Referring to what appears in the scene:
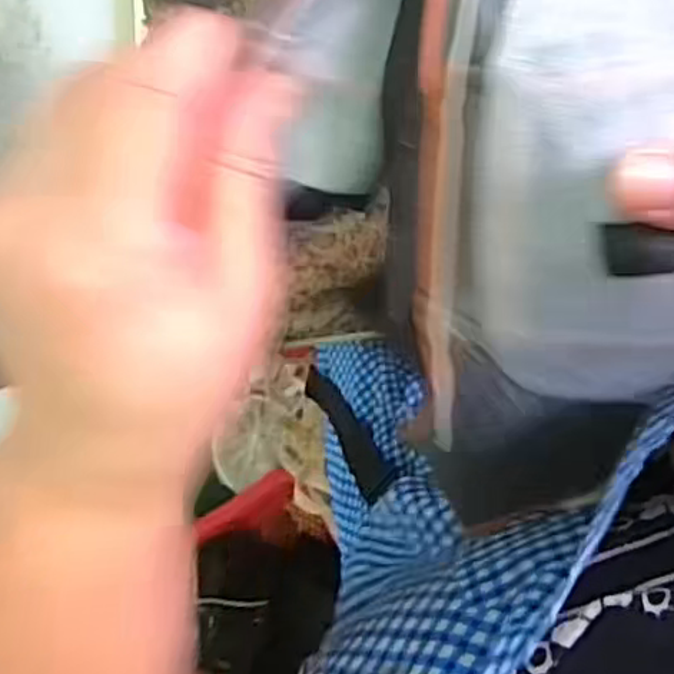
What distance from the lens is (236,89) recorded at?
190mm

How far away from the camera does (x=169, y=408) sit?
21.3 cm

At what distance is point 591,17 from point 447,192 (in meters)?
0.055

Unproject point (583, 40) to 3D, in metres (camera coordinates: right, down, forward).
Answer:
(0.055, -0.067, 0.167)

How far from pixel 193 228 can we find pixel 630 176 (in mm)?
99

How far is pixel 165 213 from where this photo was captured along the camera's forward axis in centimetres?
18.6

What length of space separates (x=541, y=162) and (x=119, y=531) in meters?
0.144

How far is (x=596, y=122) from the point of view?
0.169 m

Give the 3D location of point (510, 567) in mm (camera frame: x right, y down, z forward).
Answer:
(55, 67, 259)

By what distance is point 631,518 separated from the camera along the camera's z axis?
0.254m

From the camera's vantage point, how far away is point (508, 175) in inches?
7.12

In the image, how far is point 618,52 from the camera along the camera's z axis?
0.544 feet

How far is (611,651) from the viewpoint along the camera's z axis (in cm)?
21.8

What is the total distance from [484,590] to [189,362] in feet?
0.380

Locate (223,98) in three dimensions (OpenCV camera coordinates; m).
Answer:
(-0.026, -0.056, 0.188)

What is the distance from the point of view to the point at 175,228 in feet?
0.619
